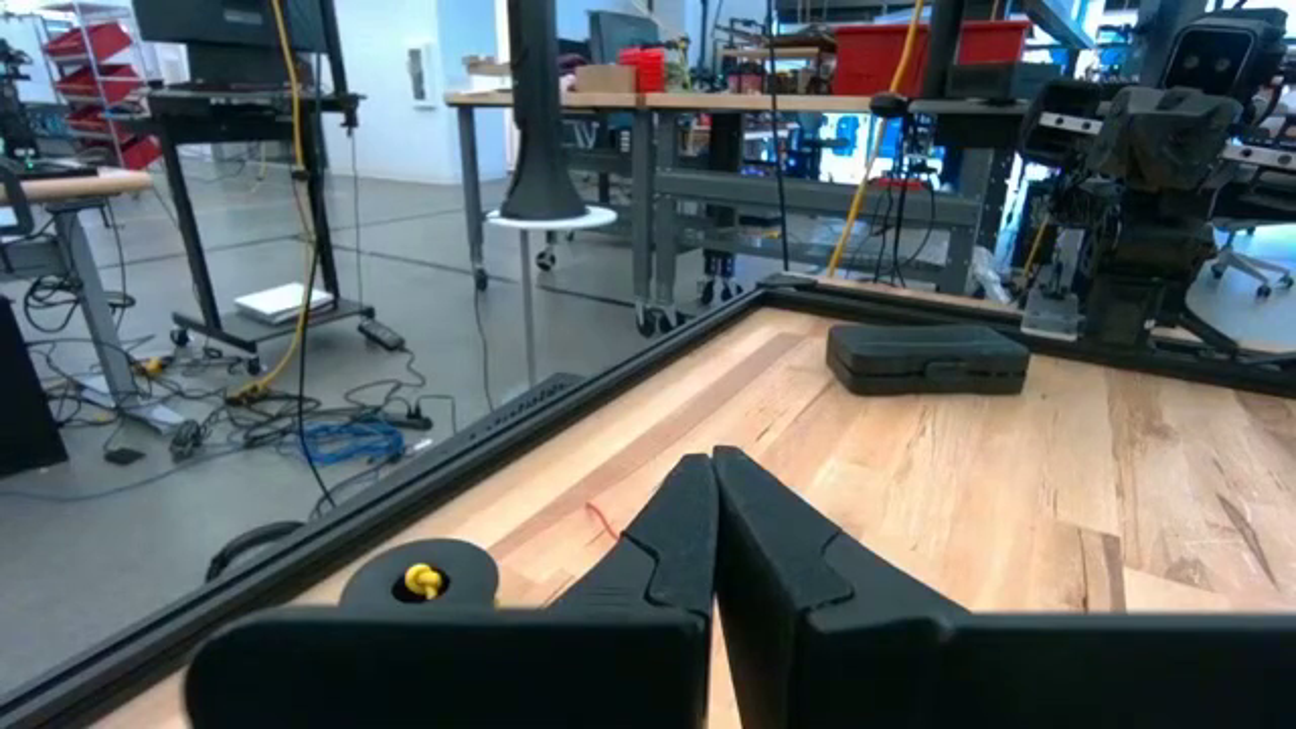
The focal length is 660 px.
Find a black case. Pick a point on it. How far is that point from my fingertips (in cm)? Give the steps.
Where the fingertips would meet: at (714, 485), depth ≈ 11.0 cm
Black case: at (887, 361), depth ≈ 55.5 cm
Forward = object depth − fingertip depth = 55.5 − 11.0 = 44.5 cm
Right of the fingertips ≈ 18.9 cm
Down from the fingertips ≈ -2.7 cm
Distance = √(forward² + right² + down²) = √(44.5² + 18.9² + (-2.7)²) = 48.4 cm
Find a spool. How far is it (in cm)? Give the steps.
Pixel: (375, 588)
Opposite edges: (355, 574), (497, 574)
Apparent span = 497 − 355 = 142 px
Real span ≈ 6.3 cm
Depth = focal length × real span ÷ apparent span = 660 × 6.3 ÷ 142 = 29.3 cm
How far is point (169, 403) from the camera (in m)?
2.184
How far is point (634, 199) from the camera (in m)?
2.794
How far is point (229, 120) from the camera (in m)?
2.278
